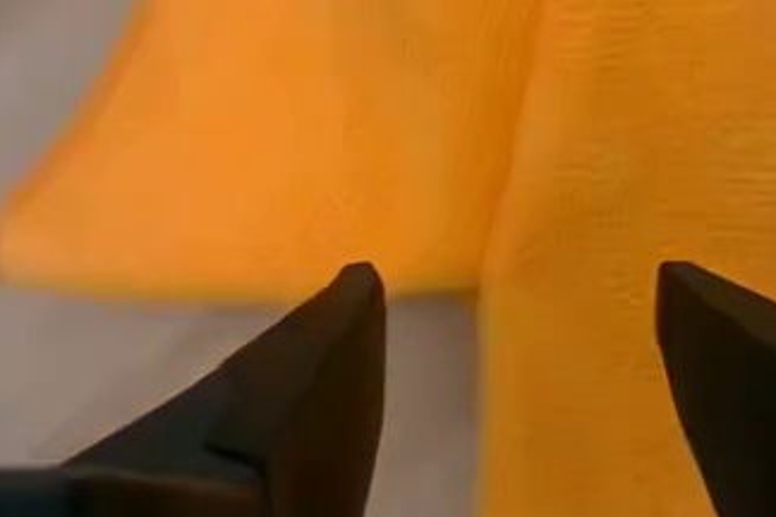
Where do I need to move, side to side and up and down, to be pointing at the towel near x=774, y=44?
Right 4.5 cm, up 3.1 cm
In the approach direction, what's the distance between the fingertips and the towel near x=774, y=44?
3.3 cm
